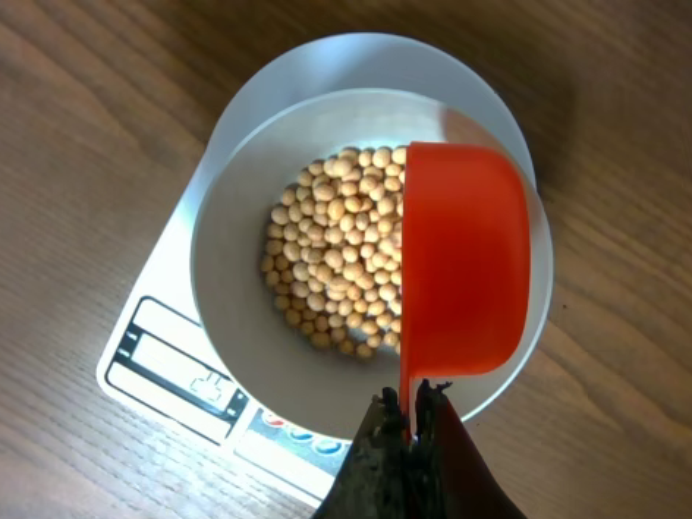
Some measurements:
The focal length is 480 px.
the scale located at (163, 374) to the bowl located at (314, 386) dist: 10cm
